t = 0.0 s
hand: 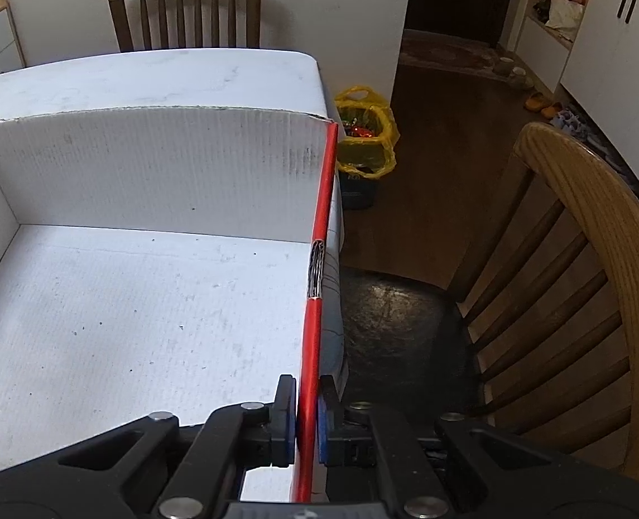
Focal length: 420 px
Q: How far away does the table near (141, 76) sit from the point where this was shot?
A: Estimated at 0.46 m.
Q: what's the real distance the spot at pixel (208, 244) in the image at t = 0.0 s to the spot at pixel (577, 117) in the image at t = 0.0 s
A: Close to 2.06 m.
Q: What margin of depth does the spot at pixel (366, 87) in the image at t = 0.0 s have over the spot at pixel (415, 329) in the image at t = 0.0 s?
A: By about 0.61 m.
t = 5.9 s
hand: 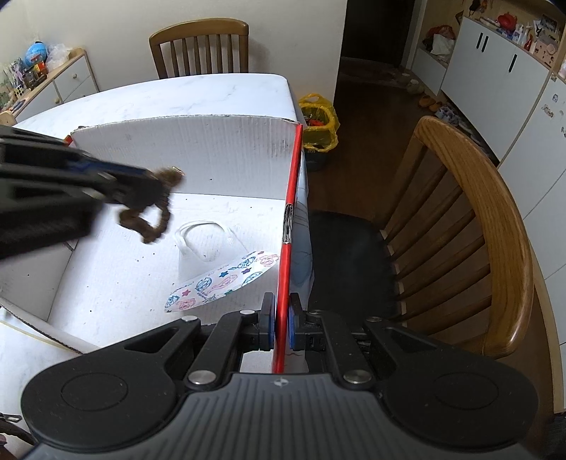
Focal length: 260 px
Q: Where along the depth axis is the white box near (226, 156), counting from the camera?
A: 0.24 m, roughly.
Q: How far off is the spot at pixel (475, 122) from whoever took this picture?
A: That's 1.30 m.
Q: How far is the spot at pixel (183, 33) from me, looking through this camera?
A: The spot at pixel (183, 33) sits about 0.74 m away.
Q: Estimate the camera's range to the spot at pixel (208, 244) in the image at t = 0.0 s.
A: Approximately 0.29 m.
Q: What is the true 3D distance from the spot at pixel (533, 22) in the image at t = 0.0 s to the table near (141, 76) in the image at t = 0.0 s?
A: About 2.29 m.
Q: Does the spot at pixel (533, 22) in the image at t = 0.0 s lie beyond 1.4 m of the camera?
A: yep
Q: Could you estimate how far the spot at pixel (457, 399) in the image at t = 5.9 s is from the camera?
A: Approximately 0.04 m.
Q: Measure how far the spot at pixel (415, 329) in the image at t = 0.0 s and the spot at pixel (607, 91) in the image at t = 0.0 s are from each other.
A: 1.62 m
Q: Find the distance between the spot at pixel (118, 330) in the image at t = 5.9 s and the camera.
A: 0.21 m, roughly.
